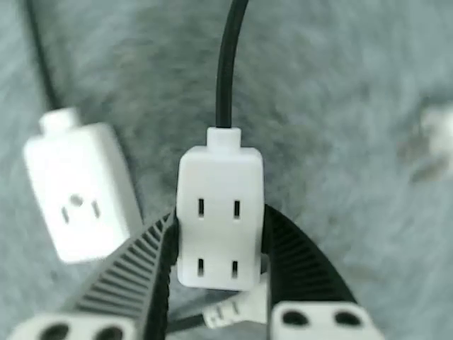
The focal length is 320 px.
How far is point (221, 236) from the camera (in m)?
0.112
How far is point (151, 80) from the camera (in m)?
0.125
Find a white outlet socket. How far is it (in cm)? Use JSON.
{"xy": [219, 178], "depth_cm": 10.9}
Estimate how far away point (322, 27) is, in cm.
11.9
